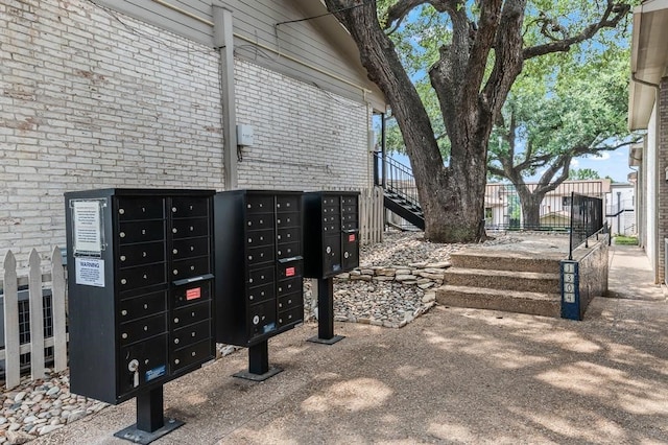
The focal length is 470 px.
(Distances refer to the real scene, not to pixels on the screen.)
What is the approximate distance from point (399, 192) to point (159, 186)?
8426 millimetres

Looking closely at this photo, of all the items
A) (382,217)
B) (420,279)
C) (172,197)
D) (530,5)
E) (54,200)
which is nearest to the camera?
(172,197)

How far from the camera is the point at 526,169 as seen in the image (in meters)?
21.3

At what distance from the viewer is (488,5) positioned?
23.1ft

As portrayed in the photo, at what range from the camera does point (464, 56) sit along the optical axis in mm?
9180

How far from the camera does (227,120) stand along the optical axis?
7.44 meters

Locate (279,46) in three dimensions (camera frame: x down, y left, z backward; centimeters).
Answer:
(-329, 103, -880)

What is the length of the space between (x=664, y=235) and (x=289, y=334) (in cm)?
638

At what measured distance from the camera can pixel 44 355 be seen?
395cm

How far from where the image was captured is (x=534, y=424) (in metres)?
2.90

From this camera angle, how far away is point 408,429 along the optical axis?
285 centimetres

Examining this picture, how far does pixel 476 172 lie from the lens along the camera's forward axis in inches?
336

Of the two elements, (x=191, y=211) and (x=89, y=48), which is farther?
(x=89, y=48)

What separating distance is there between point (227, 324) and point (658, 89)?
25.3 ft

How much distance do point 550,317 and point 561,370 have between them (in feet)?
6.09

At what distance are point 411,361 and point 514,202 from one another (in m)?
20.7

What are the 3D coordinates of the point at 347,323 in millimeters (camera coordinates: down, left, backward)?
(1161, -150, -5418)

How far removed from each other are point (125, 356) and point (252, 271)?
1.13 m

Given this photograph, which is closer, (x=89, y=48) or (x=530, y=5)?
(x=89, y=48)

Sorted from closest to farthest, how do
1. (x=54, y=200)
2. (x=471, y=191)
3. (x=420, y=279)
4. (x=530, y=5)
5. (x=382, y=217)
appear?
(x=54, y=200) → (x=420, y=279) → (x=471, y=191) → (x=382, y=217) → (x=530, y=5)

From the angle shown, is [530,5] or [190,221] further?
[530,5]

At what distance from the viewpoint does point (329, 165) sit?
33.9 ft

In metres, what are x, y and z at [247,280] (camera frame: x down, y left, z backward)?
(0.42, 0.63, -3.44)
